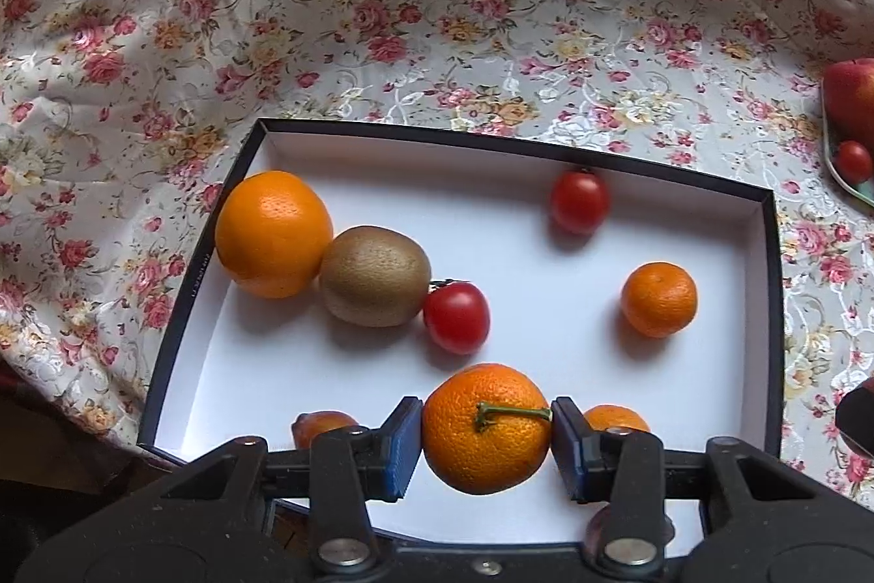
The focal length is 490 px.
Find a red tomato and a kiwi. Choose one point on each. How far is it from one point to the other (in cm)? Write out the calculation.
Red tomato: at (457, 321), depth ≈ 23.8 cm
Kiwi: at (374, 277), depth ≈ 23.1 cm
Offset in the image plane ≈ 4.5 cm
Depth offset = 23.8 − 23.1 = 0.7 cm
Total distance = √(offset in the image plane² + depth offset²) = √(4.5² + 0.7²) = 4.6 cm
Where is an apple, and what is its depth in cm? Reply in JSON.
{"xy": [863, 91], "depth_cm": 26.2}
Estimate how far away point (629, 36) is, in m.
0.350
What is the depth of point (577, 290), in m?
0.269
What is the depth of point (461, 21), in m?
0.337
